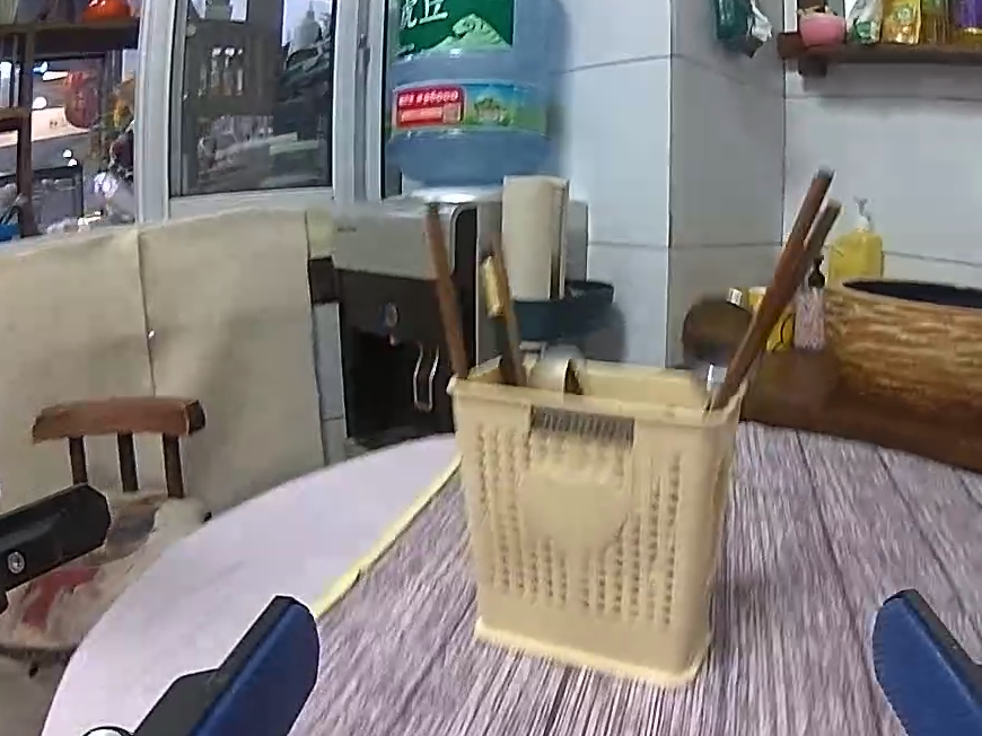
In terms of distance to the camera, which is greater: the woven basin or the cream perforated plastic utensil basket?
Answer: The woven basin.
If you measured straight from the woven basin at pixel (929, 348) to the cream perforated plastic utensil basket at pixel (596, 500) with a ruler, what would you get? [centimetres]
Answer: 61.1 centimeters.
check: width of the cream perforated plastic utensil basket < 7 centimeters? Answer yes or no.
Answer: No.
